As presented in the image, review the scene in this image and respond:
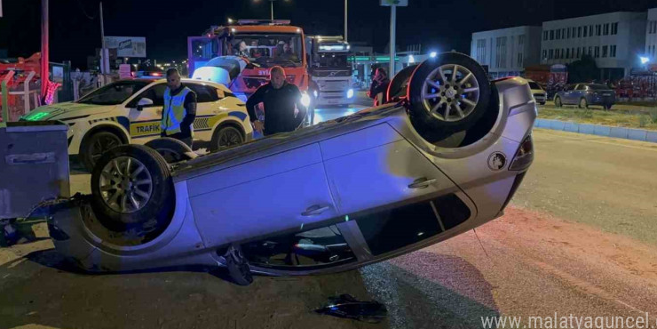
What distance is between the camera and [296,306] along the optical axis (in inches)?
170

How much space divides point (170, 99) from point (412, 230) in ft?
14.0

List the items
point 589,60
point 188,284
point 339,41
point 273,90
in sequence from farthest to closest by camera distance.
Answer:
point 589,60, point 339,41, point 273,90, point 188,284

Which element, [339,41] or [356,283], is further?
[339,41]

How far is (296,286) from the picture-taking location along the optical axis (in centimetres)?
471

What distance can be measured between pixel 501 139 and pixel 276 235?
1631mm

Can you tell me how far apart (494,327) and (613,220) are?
136 inches

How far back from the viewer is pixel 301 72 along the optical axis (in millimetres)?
17484

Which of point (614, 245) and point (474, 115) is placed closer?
point (474, 115)

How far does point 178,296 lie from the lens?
14.6 feet

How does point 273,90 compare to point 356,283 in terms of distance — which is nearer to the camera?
point 356,283

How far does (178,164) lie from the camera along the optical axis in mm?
4706

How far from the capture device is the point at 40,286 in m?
4.65

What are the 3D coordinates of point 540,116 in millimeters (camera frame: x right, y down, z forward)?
(7856, -1764, 21998)

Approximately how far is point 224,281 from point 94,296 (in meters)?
0.96

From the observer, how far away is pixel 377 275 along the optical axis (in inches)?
199

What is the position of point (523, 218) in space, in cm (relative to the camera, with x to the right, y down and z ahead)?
(225, 62, 687)

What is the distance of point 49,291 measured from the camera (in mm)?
4550

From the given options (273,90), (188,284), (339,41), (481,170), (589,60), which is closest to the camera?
(481,170)

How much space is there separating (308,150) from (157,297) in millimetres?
1648

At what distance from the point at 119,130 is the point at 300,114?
4271 mm

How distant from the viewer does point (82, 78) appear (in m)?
29.1

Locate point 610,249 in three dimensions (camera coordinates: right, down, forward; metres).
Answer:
(2.69, 0.81, 5.69)
